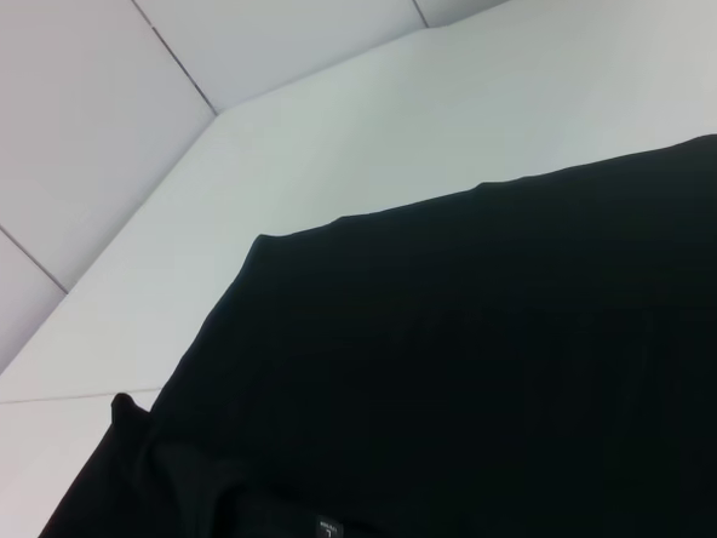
point (91,344) distance from the small label at (330,528) (inches) = 18.5
3D dist the shirt at (491,373) to point (676,194) (inches) = 6.7
deeper object, point (91,344) vs the shirt at (491,373) = point (91,344)
the tabletop at (382,131) or the small label at (330,528) in front = small label
estimated depth of point (653,304) (inches) = 16.3
